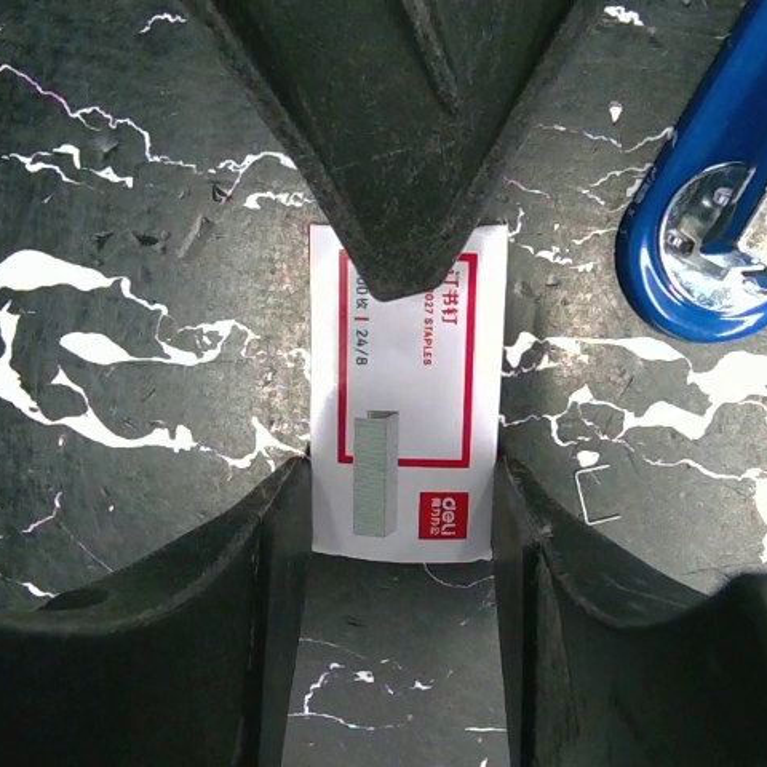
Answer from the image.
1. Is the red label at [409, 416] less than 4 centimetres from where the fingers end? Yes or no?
Yes.
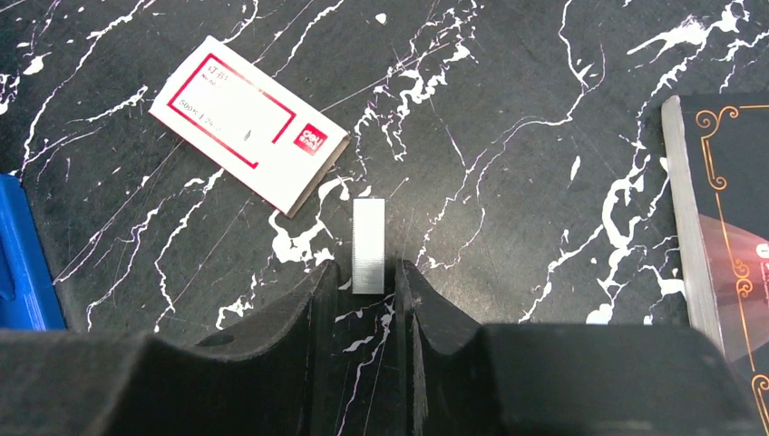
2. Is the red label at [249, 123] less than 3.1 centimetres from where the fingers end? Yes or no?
No.
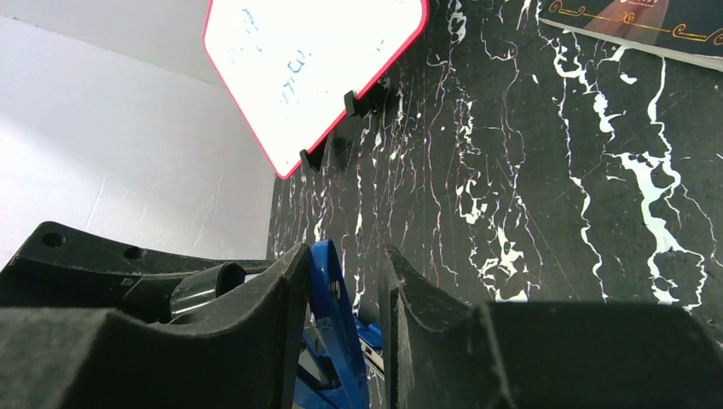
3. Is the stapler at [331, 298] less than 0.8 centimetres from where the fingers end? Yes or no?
No.
